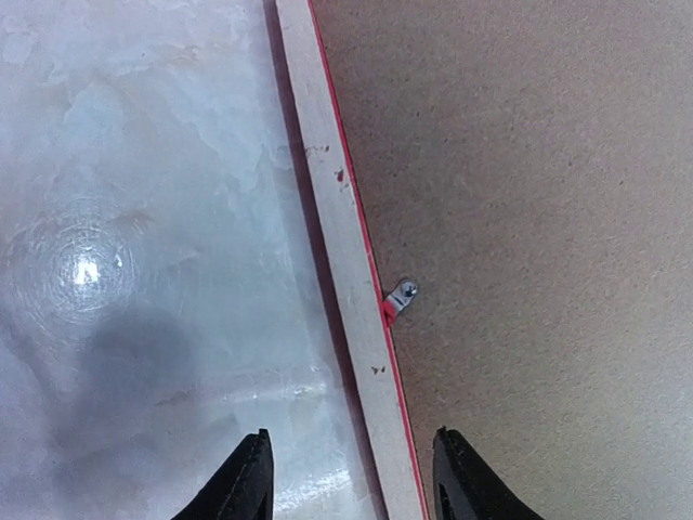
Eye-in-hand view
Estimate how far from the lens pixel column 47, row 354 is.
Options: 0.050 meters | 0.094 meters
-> 0.094 meters
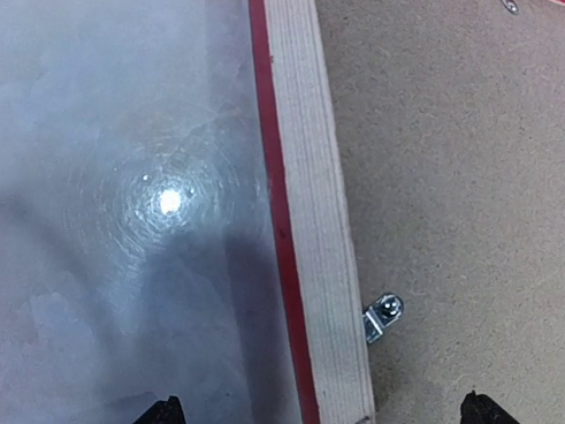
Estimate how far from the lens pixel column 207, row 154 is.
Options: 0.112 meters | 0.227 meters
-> 0.112 meters
